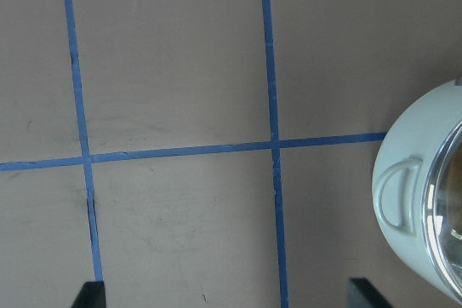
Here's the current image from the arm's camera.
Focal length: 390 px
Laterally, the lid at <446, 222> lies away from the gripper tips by eleven inches to the right.
